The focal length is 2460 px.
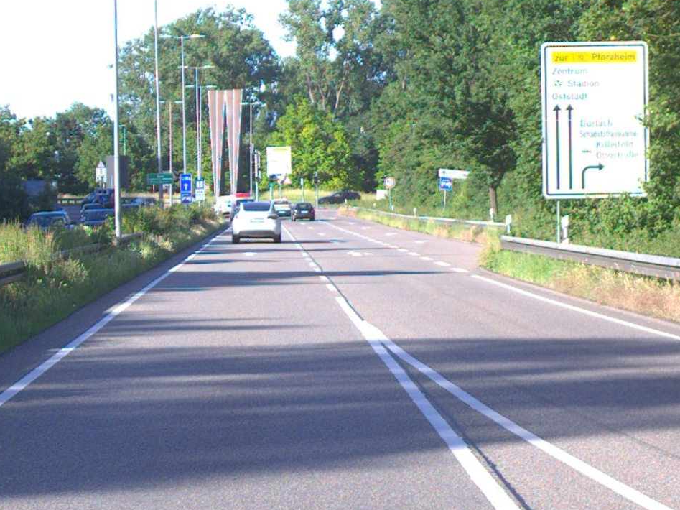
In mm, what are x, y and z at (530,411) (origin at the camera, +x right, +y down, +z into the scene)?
(1468, 1205, 19069)

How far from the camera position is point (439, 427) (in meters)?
17.8

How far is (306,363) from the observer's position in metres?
24.4

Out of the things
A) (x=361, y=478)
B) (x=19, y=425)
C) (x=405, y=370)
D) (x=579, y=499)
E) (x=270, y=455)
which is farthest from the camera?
(x=405, y=370)

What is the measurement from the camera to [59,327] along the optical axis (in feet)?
101

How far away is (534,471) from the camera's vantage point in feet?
49.1

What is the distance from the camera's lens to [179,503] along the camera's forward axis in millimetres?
13183

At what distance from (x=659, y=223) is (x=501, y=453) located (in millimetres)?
27887

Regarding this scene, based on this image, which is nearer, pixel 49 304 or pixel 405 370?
pixel 405 370

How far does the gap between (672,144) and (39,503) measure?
3912 cm

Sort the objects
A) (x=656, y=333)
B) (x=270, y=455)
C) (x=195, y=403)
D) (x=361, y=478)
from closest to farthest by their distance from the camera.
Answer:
1. (x=361, y=478)
2. (x=270, y=455)
3. (x=195, y=403)
4. (x=656, y=333)

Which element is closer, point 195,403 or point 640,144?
point 195,403

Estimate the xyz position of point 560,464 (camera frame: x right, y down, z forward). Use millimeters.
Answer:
(1373, 1294, 15366)

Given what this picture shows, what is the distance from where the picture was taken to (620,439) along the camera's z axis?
56.0ft

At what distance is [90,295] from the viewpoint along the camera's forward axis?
37.1m

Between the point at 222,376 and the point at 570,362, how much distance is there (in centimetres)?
408

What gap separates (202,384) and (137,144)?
45.4 m

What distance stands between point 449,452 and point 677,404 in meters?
4.67

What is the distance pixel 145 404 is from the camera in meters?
19.4

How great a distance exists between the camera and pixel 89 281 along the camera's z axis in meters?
38.6

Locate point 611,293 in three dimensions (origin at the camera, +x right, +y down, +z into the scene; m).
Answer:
(4.25, 0.60, 38.64)

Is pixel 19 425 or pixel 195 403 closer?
pixel 19 425

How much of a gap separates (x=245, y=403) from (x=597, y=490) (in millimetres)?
6034
